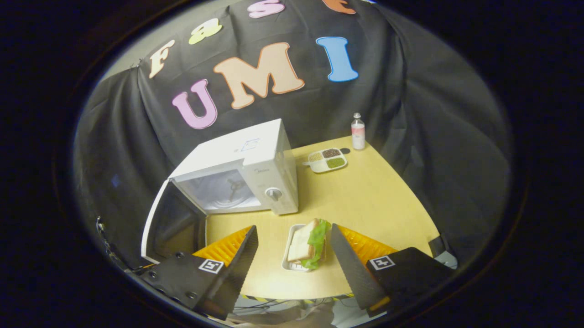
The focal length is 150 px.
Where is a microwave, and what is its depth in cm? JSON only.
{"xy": [246, 168], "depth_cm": 34.3}
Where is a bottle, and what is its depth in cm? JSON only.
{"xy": [358, 132], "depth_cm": 58.1}
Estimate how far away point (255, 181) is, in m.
0.364
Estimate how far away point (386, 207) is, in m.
0.372
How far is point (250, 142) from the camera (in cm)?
43.5
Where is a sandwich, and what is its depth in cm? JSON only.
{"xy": [308, 239], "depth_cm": 25.7}
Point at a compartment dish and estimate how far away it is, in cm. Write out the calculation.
Location: (326, 159)
Opposite edges: (307, 165), (344, 156)
Apparent size = √((344 - 307)² + (165 - 156)²) = 38 px
Physical size ≈ 17.5 cm
Distance from the camera = focal length · physical size / apparent size = 150 · 17.5 / 38 = 69.1 cm
